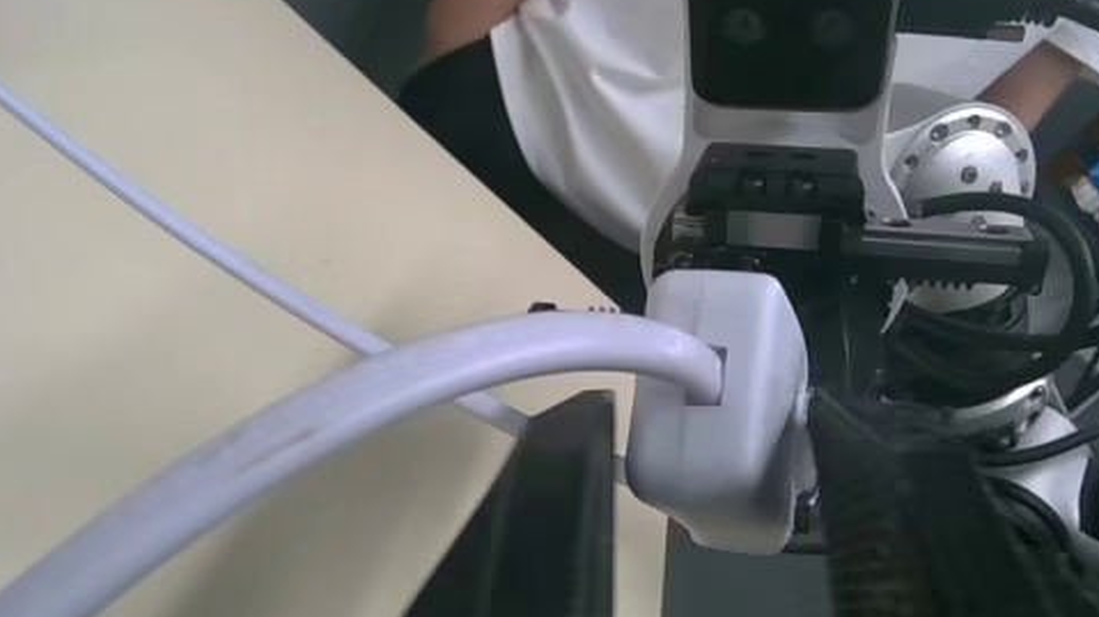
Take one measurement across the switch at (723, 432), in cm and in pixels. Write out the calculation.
True size ≈ 3.2 cm
Edge pixels: (707, 546), (746, 273)
Size in the image = √((746 - 707)² + (546 - 273)²) = 276 px
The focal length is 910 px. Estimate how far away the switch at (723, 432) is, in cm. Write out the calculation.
Distance = focal length · true size / size in the image = 910 · 3.2 / 276 = 10.6 cm
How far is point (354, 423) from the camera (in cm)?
7.0
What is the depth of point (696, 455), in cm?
9.6
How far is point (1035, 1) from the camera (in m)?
0.179
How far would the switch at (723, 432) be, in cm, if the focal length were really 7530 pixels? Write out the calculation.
Distance = focal length · true size / size in the image = 7530 · 3.2 / 276 = 87.3 cm
